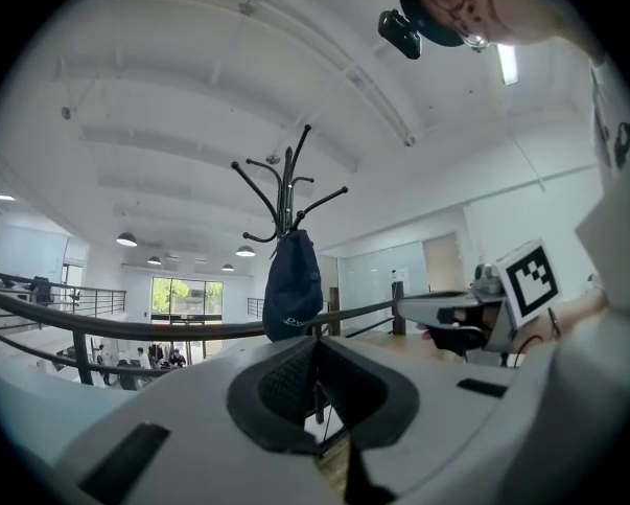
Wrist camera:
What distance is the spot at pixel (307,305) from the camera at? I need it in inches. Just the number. 12.1
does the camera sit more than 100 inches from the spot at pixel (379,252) Yes.
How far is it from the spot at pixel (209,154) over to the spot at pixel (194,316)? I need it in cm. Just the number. 573.3
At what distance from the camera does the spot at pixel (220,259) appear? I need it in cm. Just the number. 589.5
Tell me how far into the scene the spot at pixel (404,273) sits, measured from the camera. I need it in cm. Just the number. 363.2
